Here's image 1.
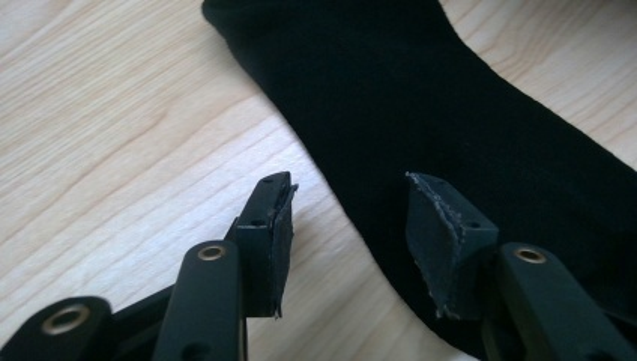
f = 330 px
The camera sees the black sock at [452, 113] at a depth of 11.1 centimetres.
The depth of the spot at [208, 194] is 11.9 centimetres.
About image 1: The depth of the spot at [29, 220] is 11.9 centimetres.
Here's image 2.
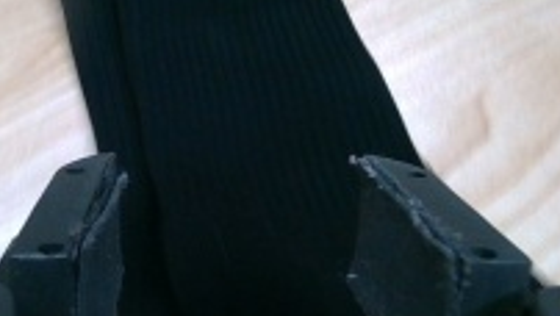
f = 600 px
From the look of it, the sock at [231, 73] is 18.8 centimetres from the camera.
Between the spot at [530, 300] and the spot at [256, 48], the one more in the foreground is the spot at [530, 300].
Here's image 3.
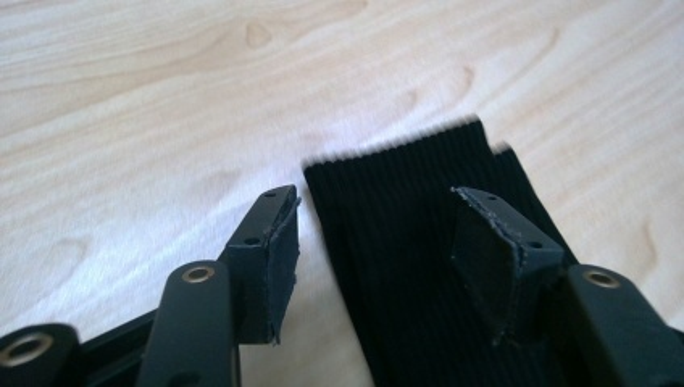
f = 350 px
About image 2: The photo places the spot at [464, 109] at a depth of 20.0 centimetres.
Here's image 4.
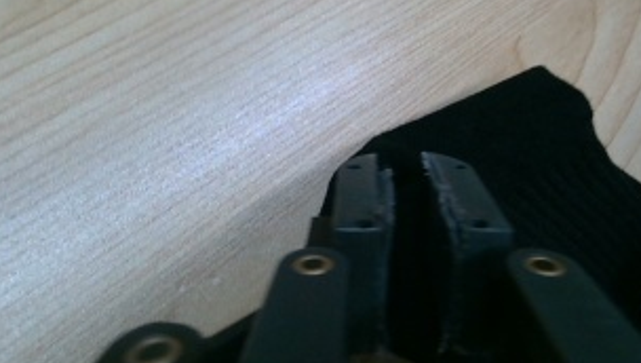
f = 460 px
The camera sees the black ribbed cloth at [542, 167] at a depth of 12.2 centimetres.
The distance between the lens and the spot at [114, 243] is 10.5 centimetres.
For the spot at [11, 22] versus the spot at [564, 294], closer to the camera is the spot at [564, 294].
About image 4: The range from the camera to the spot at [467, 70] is 14.3 centimetres.
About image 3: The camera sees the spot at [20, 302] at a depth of 10.0 centimetres.
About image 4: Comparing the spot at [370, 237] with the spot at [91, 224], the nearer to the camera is the spot at [370, 237].
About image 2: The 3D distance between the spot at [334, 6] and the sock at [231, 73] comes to 4.9 centimetres.
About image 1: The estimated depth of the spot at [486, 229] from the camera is 6.8 centimetres.
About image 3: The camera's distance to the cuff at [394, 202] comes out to 10.9 centimetres.
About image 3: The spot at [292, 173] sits 12.9 centimetres from the camera.
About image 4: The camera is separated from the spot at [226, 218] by 11.2 centimetres.
